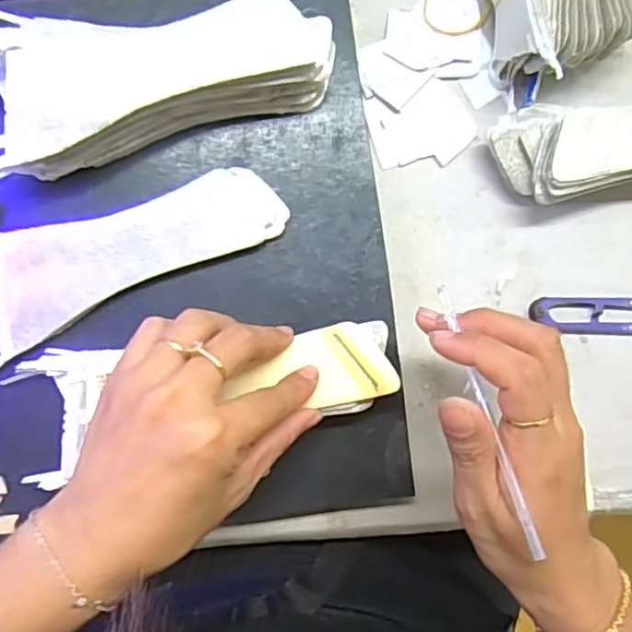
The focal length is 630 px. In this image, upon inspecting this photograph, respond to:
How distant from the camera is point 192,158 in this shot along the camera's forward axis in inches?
14.15

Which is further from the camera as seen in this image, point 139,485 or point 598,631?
point 598,631

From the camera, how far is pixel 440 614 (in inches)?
16.46

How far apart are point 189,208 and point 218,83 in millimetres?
68

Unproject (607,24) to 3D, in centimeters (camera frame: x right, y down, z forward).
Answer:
(15.7, -15.7, 33.9)

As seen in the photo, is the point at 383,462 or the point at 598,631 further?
the point at 383,462

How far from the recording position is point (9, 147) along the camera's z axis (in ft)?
1.062

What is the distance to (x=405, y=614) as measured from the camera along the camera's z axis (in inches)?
15.48

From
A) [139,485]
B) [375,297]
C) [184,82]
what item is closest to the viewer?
[139,485]

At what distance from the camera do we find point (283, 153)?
1.182 ft

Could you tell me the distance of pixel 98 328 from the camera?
0.355 metres

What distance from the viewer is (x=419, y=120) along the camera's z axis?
381 millimetres

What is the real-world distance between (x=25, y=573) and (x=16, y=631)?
0.91 inches

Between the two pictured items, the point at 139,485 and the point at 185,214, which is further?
the point at 185,214

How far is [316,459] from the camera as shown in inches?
13.96

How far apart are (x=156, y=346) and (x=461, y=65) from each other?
249 mm

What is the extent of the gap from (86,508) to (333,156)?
0.224 metres

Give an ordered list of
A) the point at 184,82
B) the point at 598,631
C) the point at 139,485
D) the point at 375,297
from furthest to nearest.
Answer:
the point at 375,297 > the point at 184,82 > the point at 598,631 > the point at 139,485

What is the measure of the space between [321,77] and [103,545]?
256 millimetres

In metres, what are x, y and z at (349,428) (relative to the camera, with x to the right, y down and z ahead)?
(0.019, 0.063, 0.354)

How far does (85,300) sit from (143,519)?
14.3 cm

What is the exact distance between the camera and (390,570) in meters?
0.419

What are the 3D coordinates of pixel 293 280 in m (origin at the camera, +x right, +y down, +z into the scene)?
(-0.013, -0.021, 0.359)
